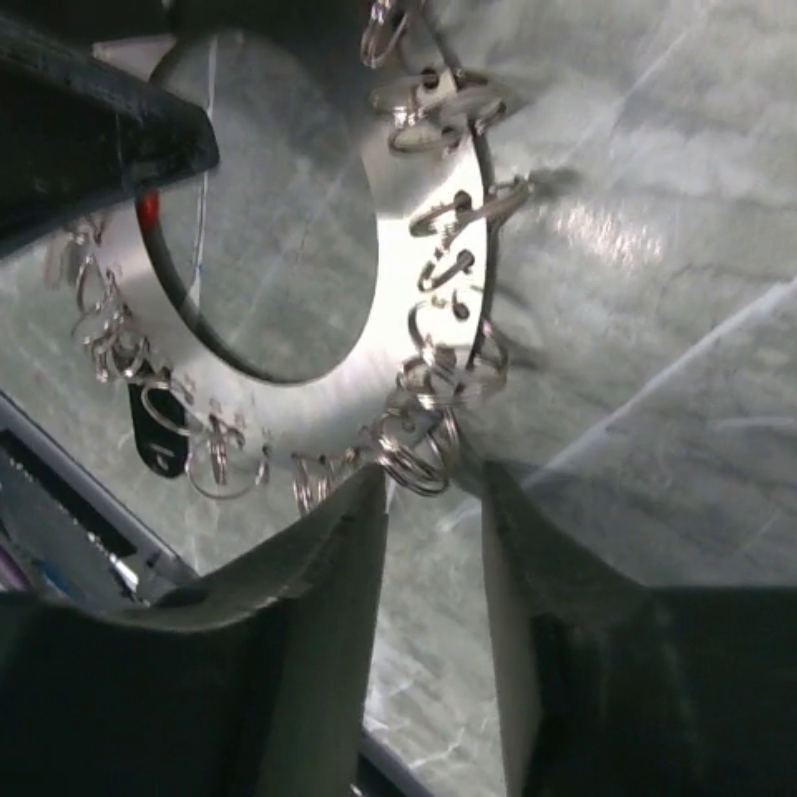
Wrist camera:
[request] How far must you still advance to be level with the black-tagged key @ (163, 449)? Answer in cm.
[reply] Approx. 5.2 centimeters.
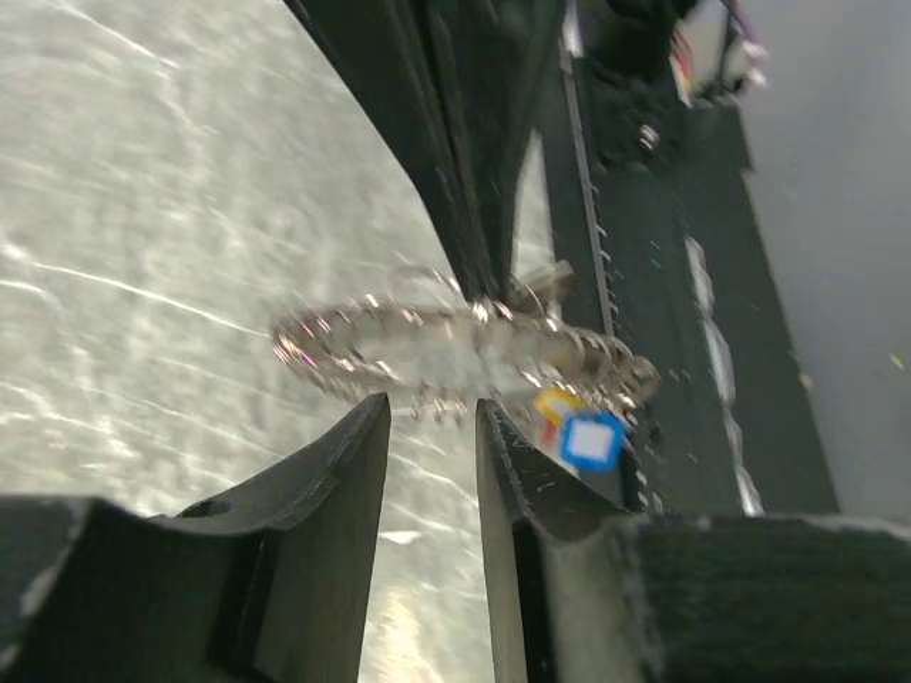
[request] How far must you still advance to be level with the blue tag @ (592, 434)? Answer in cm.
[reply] Approx. 2.5 centimeters.
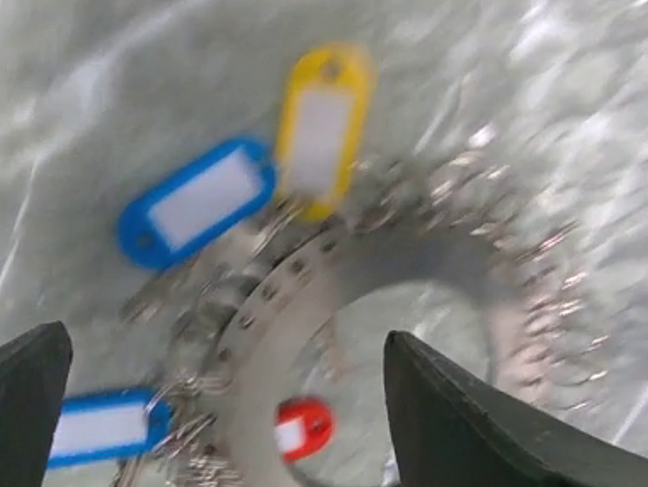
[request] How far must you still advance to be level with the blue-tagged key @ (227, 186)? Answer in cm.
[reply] Approx. 5.6 centimeters.
